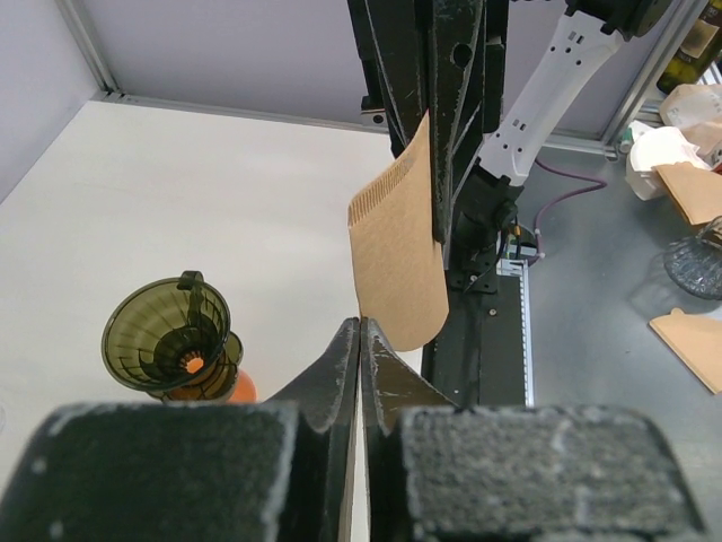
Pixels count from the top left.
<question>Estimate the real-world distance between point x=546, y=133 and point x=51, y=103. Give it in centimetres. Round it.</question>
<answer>I'd say 85 cm.</answer>
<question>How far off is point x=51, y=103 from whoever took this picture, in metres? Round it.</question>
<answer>0.80 m, roughly.</answer>
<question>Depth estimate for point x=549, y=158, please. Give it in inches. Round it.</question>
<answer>That's 32 in.</answer>
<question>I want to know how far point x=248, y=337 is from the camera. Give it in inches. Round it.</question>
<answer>23 in from the camera.</answer>
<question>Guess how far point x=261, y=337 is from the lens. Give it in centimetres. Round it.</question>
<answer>It's about 59 cm away.</answer>
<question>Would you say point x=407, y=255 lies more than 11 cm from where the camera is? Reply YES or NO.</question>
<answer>YES</answer>
